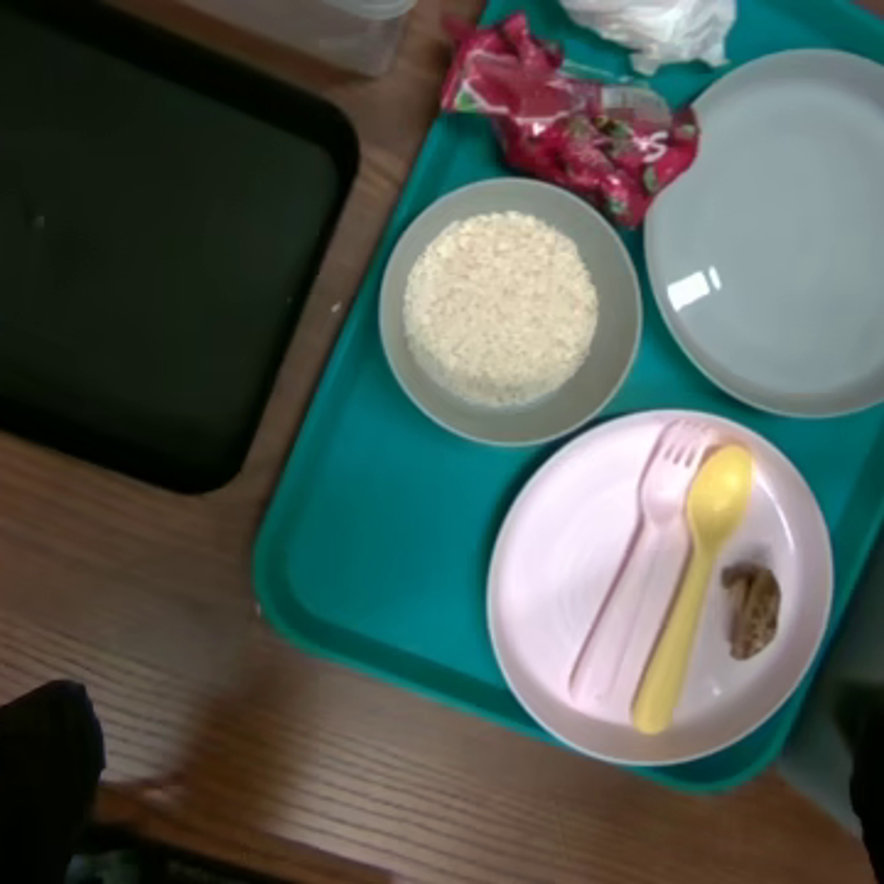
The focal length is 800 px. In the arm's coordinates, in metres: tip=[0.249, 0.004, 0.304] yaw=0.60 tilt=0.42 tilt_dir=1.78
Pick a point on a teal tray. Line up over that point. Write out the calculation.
Teal tray: at (396, 492)
Going straight down, the gripper lands at: (372, 470)
Error right in the picture ≈ 0.012 m
Error up in the picture ≈ -0.012 m
Picture right, in the arm's axes = (cos(yaw), sin(yaw)) = (cos(0.60), sin(0.60)) = (0.825, 0.565)
Picture up, in the arm's axes = (-sin(yaw), cos(yaw)) = (-0.565, 0.825)
Move = error right × picture right + error up × picture up = 0.012 × (0.825, 0.565) + (-0.012) × (-0.565, 0.825) = (0.017, -0.003) m
New position = tip + move = (0.249, 0.004) + (0.017, -0.003) = (0.266, 0.001) m
Length of the move = √(0.017² + (-0.003)²) = 0.017 m
Already lined up (within 0.02 m)? 0.017 < 0.02, so yes
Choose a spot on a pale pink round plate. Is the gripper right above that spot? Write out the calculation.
Pale pink round plate: at (570, 516)
Going straight down, the gripper lands at: (372, 470)
Error right in the picture ≈ 0.102 m
Error up in the picture ≈ -0.025 m
Picture right, in the arm's axes = (cos(yaw), sin(yaw)) = (cos(0.60), sin(0.60)) = (0.825, 0.565)
Picture up, in the arm's axes = (-sin(yaw), cos(yaw)) = (-0.565, 0.825)
Move = error right × picture right + error up × picture up = 0.102 × (0.825, 0.565) + (-0.025) × (-0.565, 0.825) = (0.098, 0.037) m
New position = tip + move = (0.249, 0.004) + (0.098, 0.037) = (0.347, 0.041) m
Length of the move = √(0.098² + 0.037²) = 0.105 m
Lined up (within 0.02 m)? 0.105 ≥ 0.02, so no
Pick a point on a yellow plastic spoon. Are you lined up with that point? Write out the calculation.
Yellow plastic spoon: at (725, 480)
Going straight down, the gripper lands at: (372, 470)
Error right in the picture ≈ 0.181 m
Error up in the picture ≈ -0.004 m
Picture right, in the arm's axes = (cos(yaw), sin(yaw)) = (cos(0.60), sin(0.60)) = (0.825, 0.565)
Picture up, in the arm's axes = (-sin(yaw), cos(yaw)) = (-0.565, 0.825)
Move = error right × picture right + error up × picture up = 0.181 × (0.825, 0.565) + (-0.004) × (-0.565, 0.825) = (0.152, 0.099) m
New position = tip + move = (0.249, 0.004) + (0.152, 0.099) = (0.401, 0.103) m
Length of the move = √(0.152² + 0.099²) = 0.181 m
Lined up (within 0.02 m)? 0.181 ≥ 0.02, so no
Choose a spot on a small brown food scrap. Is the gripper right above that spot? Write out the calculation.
Small brown food scrap: at (747, 578)
Going straight down, the gripper lands at: (372, 470)
Error right in the picture ≈ 0.198 m
Error up in the picture ≈ -0.058 m
Picture right, in the arm's axes = (cos(yaw), sin(yaw)) = (cos(0.60), sin(0.60)) = (0.825, 0.565)
Picture up, in the arm's axes = (-sin(yaw), cos(yaw)) = (-0.565, 0.825)
Move = error right × picture right + error up × picture up = 0.198 × (0.825, 0.565) + (-0.058) × (-0.565, 0.825) = (0.196, 0.064) m
New position = tip + move = (0.249, 0.004) + (0.196, 0.064) = (0.445, 0.068) m
Length of the move = √(0.196² + 0.064²) = 0.206 m
Lined up (within 0.02 m)? 0.206 ≥ 0.02, so no
